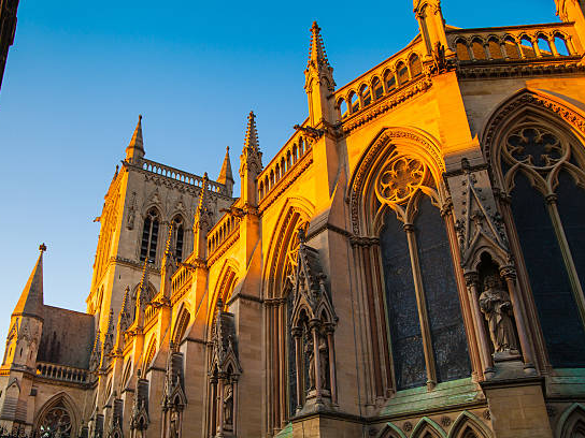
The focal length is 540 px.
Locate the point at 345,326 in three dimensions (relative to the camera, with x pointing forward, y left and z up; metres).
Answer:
(11.54, -1.14, -2.32)

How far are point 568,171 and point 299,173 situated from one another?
720 centimetres

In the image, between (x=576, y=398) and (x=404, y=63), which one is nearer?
(x=576, y=398)

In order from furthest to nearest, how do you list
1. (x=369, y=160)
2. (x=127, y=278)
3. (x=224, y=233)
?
(x=127, y=278)
(x=224, y=233)
(x=369, y=160)

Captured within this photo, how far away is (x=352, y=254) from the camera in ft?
41.6

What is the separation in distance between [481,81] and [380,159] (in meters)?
2.91

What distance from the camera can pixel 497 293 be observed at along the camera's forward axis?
887 centimetres

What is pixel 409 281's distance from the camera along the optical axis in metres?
11.8

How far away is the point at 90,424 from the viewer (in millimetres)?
31647

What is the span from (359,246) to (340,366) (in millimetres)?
3026

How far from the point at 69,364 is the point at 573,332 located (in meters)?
39.6

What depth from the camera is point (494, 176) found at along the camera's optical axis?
10.9 metres

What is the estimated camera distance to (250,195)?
1821 centimetres

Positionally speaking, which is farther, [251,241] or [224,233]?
[224,233]

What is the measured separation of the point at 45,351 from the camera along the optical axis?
135 ft

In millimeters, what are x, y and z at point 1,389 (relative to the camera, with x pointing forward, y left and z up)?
(33753, 18414, -10787)

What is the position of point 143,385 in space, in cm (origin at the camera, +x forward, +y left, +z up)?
(2196, 612, -687)

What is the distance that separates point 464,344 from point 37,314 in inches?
1358

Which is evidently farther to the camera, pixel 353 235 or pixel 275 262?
pixel 275 262

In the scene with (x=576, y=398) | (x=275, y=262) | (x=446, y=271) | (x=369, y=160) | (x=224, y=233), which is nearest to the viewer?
(x=576, y=398)

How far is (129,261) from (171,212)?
6.28 meters

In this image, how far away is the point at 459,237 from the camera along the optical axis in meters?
9.50

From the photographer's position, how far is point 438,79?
12.1 m
